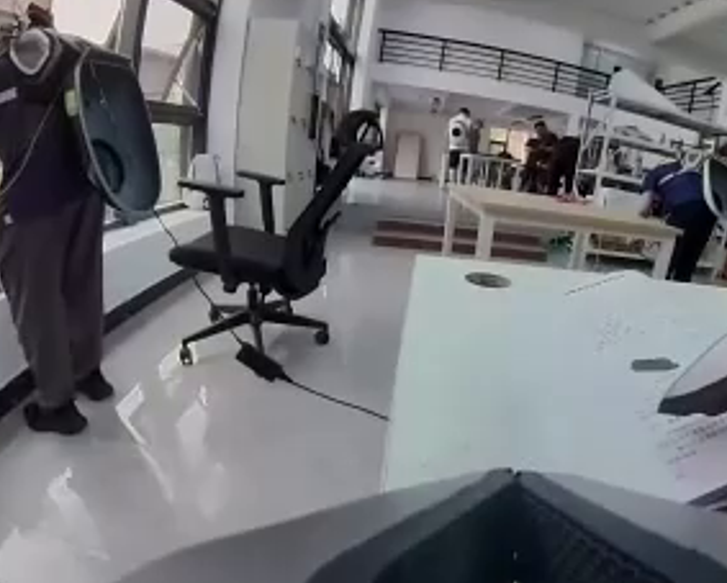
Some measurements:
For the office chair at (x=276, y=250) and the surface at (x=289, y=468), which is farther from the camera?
The office chair at (x=276, y=250).

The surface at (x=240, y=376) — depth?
It's roughly 172.0 centimeters from the lens.

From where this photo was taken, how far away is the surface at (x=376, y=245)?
Estimated at 369.5 centimeters.

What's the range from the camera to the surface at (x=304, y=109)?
328.2 centimeters from the camera.

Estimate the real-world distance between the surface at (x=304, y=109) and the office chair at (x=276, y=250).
approx 204.8 centimeters

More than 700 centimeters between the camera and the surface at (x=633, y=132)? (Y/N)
N

